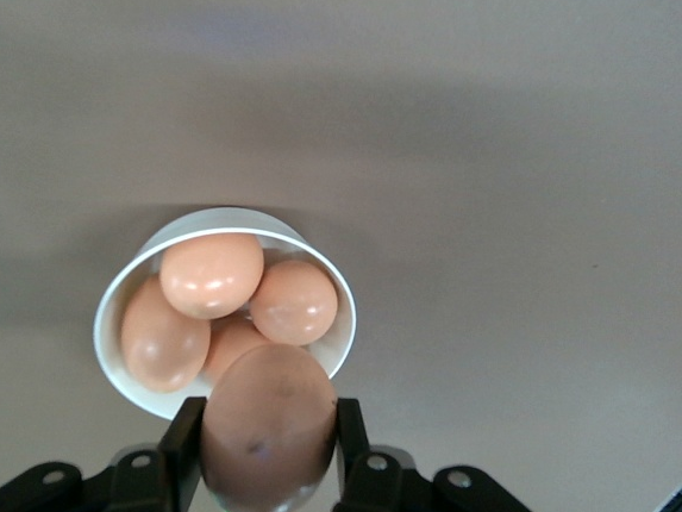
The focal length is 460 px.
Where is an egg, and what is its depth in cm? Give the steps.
Pixel: (164, 343)
Edges: (126, 309), (196, 373)
Span in the image = √((196 - 126)² + (373 - 309)²) = 95 px
Actual span ≈ 4.3 cm
Depth = focal length × actual span / span in the image = 460 × 4.3 / 95 = 20.8 cm
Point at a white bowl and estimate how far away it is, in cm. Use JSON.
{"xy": [106, 328], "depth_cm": 20.3}
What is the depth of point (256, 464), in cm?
12.2
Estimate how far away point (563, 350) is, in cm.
33.3
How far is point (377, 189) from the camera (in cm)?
23.6
